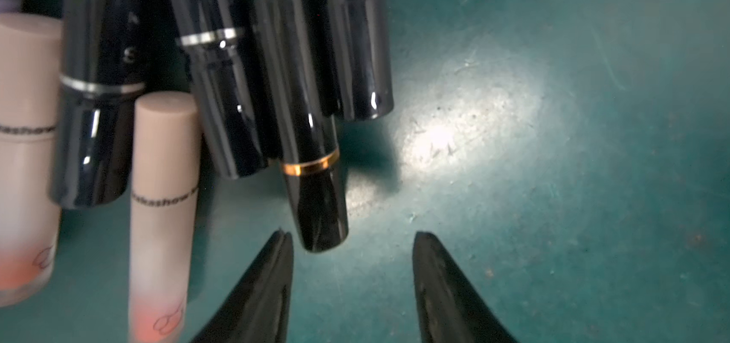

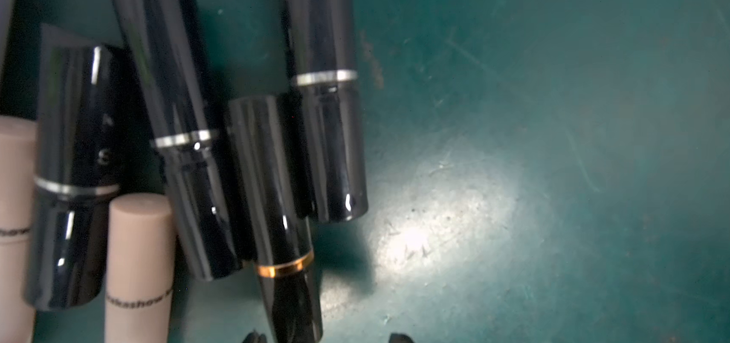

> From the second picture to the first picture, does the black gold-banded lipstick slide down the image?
no
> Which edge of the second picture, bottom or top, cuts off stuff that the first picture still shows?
bottom
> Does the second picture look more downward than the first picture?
no
